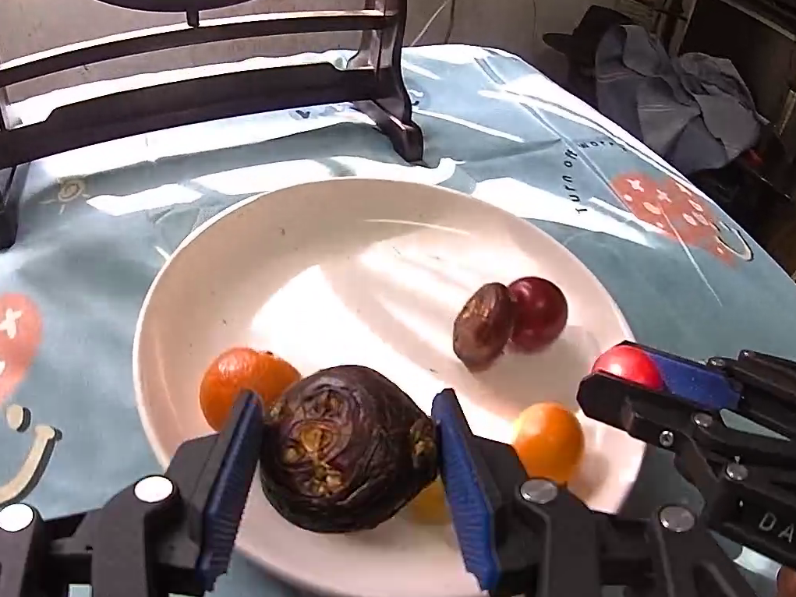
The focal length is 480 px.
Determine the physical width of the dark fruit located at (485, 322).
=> 2.8 cm
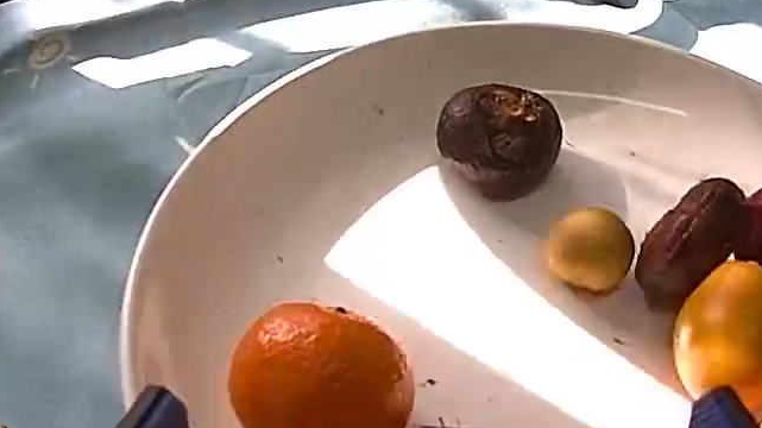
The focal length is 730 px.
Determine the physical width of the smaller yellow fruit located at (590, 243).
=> 2.7 cm
